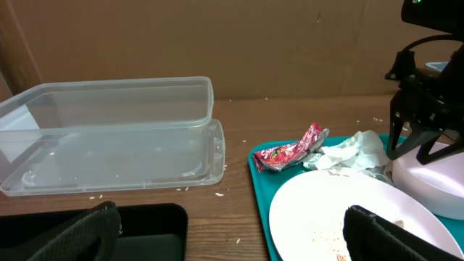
Q: What is the depth gap between the gripper fingertips and the white bowl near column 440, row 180, along the approach direction only, in mm?
A: 204 millimeters
Q: can u tell if the red snack wrapper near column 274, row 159 is left or right of gripper
A: Right
Q: Camera-to-red snack wrapper range, in mm?
A: 365 millimeters
Q: Approach-axis distance from fingertips to the teal tray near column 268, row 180, please. (in mm)
A: 209 millimeters
